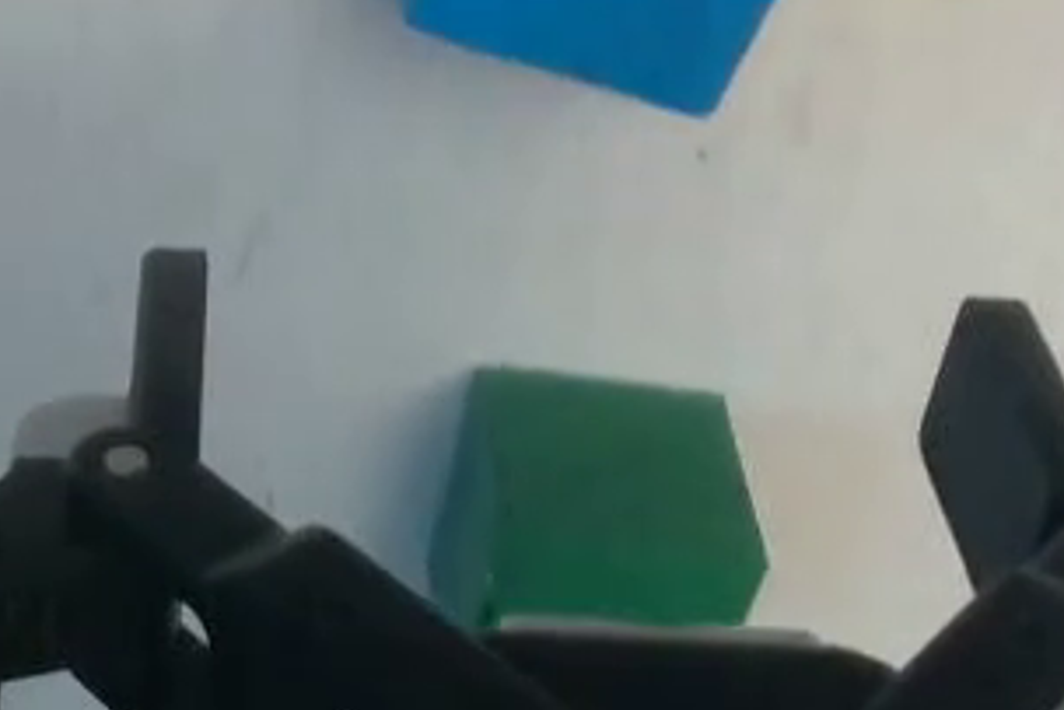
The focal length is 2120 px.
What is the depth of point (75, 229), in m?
0.382
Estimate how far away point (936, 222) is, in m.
0.384
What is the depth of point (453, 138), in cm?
37.0
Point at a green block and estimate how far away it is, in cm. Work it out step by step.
Location: (596, 498)
Edge pixels: (442, 498), (750, 498)
Span in pixels = 750 - 442 = 308 px
Real span ≈ 5.9 cm
Depth = focal length · real span / span in pixels = 2120 · 5.9 / 308 = 40.6 cm
